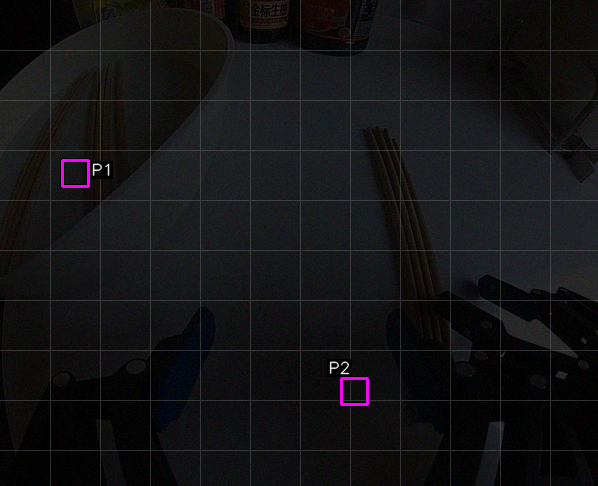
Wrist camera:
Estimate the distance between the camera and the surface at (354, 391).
15.0 centimetres.

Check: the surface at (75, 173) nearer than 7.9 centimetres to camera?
No.

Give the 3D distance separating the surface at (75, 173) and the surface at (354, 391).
24.8 centimetres.

